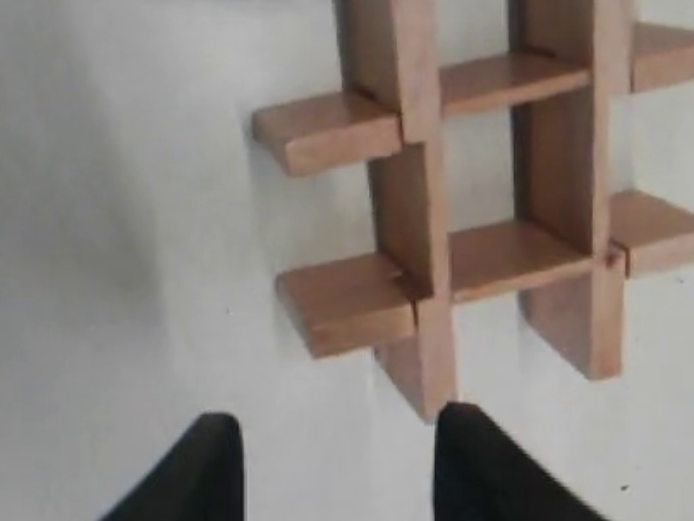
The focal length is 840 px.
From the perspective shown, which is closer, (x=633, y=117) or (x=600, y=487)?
(x=633, y=117)

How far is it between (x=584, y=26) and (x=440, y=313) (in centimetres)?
5.0

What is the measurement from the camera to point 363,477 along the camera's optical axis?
0.580ft

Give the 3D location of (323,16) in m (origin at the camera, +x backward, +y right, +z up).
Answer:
(-0.145, -0.004, 0.041)

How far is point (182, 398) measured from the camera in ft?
0.525

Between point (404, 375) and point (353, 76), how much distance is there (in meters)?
0.054

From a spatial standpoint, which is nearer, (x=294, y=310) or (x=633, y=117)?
(x=294, y=310)

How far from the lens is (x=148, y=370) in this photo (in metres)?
0.156

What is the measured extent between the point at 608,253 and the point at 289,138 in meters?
0.059

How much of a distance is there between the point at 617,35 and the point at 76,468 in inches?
4.77

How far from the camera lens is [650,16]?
161mm

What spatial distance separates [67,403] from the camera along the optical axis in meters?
0.154

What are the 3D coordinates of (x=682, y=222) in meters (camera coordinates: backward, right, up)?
(-0.154, 0.059, 0.007)

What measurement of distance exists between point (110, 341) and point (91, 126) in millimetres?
39

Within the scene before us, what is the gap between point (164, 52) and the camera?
13.9 centimetres

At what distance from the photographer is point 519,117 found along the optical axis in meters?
0.159

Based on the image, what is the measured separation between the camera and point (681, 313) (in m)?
0.186

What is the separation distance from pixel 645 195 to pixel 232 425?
0.327 feet

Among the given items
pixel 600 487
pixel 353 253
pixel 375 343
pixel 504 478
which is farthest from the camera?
pixel 600 487

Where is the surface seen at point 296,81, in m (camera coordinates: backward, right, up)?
(-0.147, -0.009, 0.031)

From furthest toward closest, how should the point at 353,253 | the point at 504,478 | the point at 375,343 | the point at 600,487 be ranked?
the point at 600,487 → the point at 353,253 → the point at 375,343 → the point at 504,478

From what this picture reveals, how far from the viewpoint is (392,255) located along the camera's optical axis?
0.510ft

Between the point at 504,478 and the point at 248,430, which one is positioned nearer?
the point at 504,478
